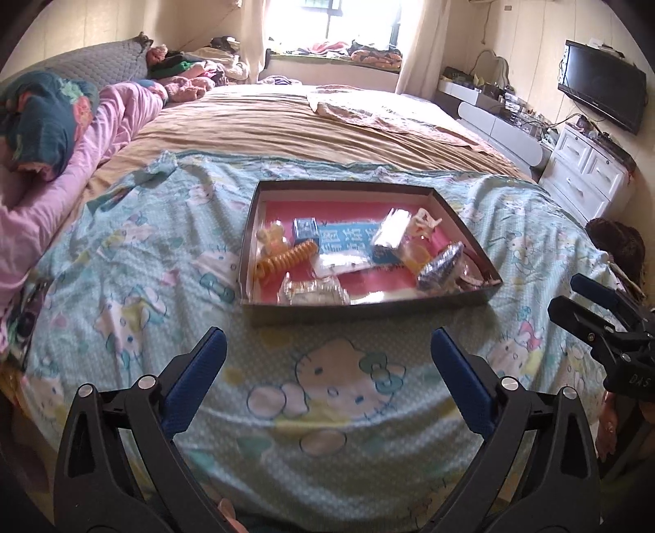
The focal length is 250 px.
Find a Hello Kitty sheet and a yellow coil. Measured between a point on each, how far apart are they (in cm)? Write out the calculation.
Hello Kitty sheet: at (319, 426), depth ≈ 17.2 cm
Yellow coil: at (301, 252), depth ≈ 28.0 cm
Gap in the image plane ≈ 14.4 cm
Depth gap = 28.0 - 17.2 = 10.8 cm
Distance = √(gap in the image plane² + depth gap²) = √(14.4² + 10.8²) = 18.0 cm
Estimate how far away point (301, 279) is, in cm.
27.8
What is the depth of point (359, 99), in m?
1.156
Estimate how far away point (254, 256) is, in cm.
29.7
